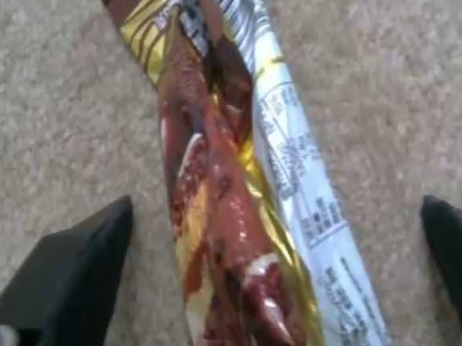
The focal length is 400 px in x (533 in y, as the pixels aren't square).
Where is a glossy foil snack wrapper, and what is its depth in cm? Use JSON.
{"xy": [259, 305], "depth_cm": 9.0}
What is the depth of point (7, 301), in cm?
8.6
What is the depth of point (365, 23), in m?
0.14
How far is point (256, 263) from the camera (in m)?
0.09
